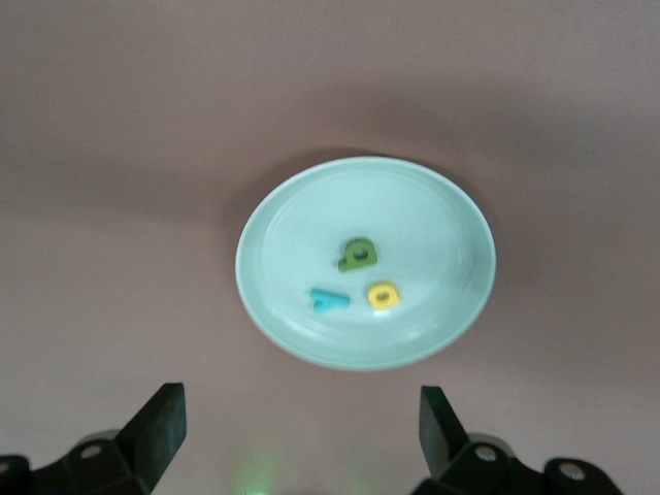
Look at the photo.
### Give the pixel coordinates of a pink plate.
can't see any pink plate

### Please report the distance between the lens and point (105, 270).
34.3 cm

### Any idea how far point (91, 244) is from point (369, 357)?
25.8 cm

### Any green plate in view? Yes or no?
yes

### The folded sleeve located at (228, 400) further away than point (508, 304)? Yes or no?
not visible

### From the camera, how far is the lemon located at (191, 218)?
not in this picture

